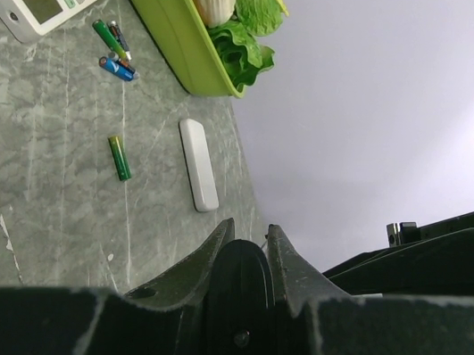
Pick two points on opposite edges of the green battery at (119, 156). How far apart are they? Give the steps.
Real size: about 4.4 cm
Edges: (114, 135), (126, 179)
Size in the image = sqrt((126 - 114)^2 + (179 - 135)^2) = 46 px
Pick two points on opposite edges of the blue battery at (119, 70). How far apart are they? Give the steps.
Real size: about 4.5 cm
Edges: (99, 60), (135, 79)
Size in the image = sqrt((135 - 99)^2 + (79 - 60)^2) = 41 px
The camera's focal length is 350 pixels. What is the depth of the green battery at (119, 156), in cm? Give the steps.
Distance = focal length * real size / size in the image = 350 * 4.4 / 46 = 33.5 cm
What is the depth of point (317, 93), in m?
0.775
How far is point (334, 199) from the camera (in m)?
0.809
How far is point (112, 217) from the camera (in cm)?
31.9
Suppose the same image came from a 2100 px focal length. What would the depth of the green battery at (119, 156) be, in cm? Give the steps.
Distance = focal length * real size / size in the image = 2100 * 4.4 / 46 = 200.9 cm
